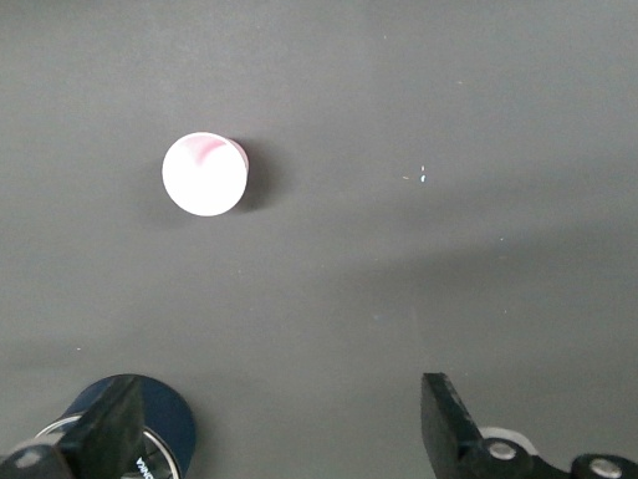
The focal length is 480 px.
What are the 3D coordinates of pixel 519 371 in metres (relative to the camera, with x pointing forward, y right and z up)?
(0.575, 0.237, -0.156)

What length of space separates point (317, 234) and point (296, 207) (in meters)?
0.04

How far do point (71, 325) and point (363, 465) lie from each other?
0.40m

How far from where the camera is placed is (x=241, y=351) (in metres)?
0.57

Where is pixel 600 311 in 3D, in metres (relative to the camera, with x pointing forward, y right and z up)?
(0.553, 0.321, -0.082)

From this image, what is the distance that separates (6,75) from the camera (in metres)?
0.49

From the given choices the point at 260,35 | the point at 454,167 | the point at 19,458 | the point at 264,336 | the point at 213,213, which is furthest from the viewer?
the point at 264,336

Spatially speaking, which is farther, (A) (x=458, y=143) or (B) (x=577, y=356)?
(B) (x=577, y=356)

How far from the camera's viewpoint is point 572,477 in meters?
0.10

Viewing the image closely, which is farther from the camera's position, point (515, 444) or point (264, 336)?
point (264, 336)

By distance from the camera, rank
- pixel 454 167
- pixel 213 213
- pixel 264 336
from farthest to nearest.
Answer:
pixel 264 336 → pixel 454 167 → pixel 213 213

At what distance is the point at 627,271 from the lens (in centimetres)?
54.0

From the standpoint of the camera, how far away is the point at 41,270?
54.8 centimetres

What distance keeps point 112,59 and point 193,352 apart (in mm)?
338

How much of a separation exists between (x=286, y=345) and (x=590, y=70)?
0.44 m

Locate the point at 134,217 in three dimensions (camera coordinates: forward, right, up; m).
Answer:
(0.531, -0.204, 0.025)

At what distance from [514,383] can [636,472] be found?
1.721 feet

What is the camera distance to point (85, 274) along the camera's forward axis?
54.9cm

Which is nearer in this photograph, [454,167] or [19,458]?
[19,458]

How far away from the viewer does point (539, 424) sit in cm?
59.4

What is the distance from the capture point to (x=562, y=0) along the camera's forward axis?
466 mm

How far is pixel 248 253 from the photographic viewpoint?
0.54 meters

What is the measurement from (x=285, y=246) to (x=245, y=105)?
0.520 ft
